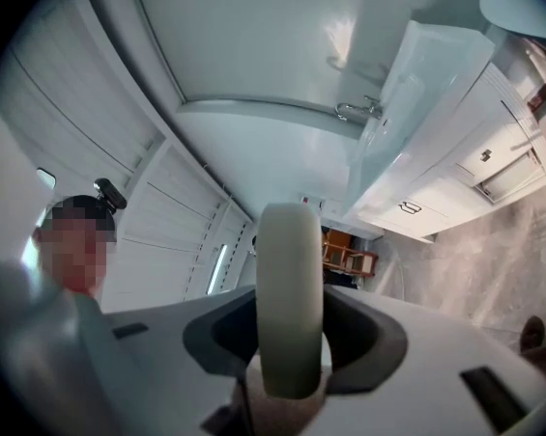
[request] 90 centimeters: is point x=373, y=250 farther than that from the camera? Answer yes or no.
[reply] yes
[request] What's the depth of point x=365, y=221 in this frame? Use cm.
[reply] ~90.4 centimeters
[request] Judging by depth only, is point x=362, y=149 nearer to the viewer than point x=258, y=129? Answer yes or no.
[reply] yes
